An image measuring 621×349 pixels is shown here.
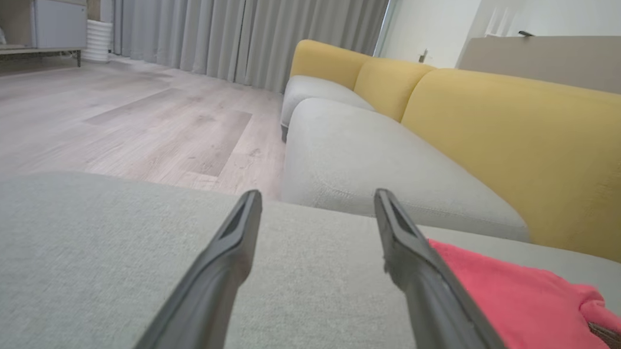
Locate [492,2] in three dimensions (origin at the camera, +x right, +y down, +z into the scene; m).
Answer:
(1.035, -0.987, 1.583)

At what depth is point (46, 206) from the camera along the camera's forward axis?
0.282 meters

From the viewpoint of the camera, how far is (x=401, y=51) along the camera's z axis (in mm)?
2612

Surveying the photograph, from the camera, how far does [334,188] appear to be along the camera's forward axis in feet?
1.917

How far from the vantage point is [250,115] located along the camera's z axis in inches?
86.27

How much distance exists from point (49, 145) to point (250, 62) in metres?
2.598

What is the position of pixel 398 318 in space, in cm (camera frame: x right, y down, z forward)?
(7.4, 12.1, 23.9)

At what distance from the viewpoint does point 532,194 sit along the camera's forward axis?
28.27 inches

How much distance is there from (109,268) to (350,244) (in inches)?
9.01

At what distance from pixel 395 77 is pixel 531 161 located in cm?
119.2

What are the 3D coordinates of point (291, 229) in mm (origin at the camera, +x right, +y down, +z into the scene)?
(-22, 64, 332)

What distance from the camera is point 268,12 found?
10.462 feet

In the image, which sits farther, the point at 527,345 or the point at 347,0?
the point at 347,0

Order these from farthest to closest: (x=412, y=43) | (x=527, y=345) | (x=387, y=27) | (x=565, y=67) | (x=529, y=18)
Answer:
1. (x=387, y=27)
2. (x=412, y=43)
3. (x=529, y=18)
4. (x=565, y=67)
5. (x=527, y=345)

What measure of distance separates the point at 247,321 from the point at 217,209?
166 millimetres

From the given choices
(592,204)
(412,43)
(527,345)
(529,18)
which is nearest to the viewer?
(527,345)

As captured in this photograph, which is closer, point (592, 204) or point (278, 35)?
point (592, 204)

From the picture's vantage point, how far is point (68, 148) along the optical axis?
3.658 ft

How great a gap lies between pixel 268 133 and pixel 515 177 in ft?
4.656

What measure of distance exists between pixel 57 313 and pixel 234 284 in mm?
190

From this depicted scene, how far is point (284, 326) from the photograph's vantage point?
0.209 meters

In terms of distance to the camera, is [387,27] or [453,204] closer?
[453,204]

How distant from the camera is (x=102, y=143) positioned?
3.995 feet
